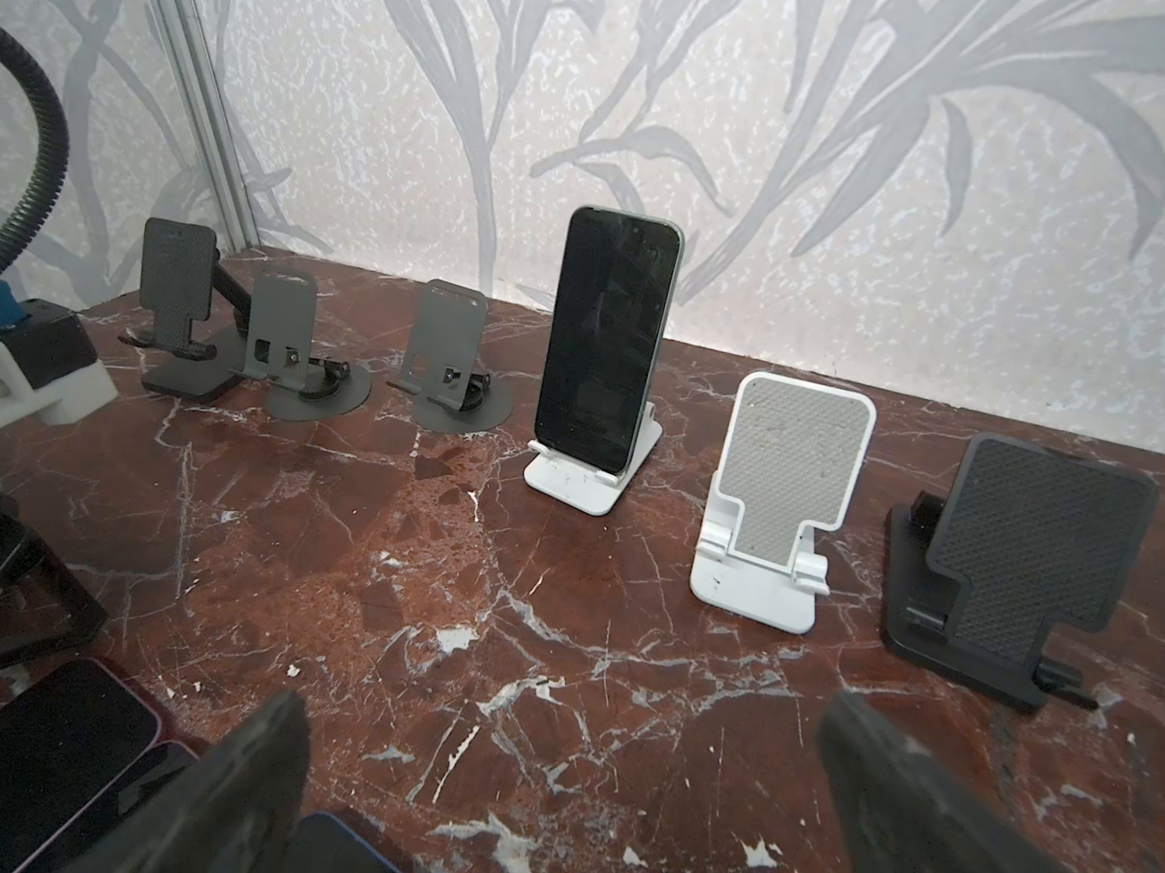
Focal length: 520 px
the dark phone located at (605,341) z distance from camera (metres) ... 0.314
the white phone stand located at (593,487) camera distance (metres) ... 0.346
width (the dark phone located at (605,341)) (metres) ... 0.068
